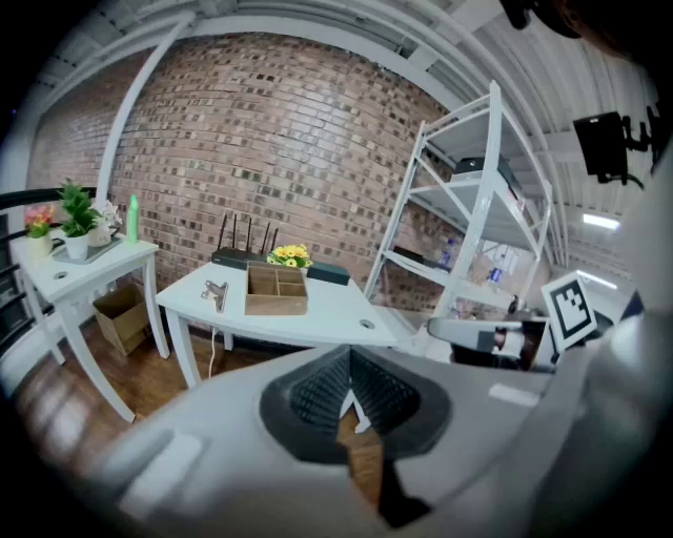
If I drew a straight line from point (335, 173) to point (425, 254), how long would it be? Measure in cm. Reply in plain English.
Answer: 86.1cm or so.
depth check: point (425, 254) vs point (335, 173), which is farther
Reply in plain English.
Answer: Point (425, 254) is deeper.
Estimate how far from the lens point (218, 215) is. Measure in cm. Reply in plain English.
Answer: 75.5cm from the camera.
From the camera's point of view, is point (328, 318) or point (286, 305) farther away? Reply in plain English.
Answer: Point (328, 318).
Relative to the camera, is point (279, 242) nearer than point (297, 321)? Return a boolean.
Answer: false
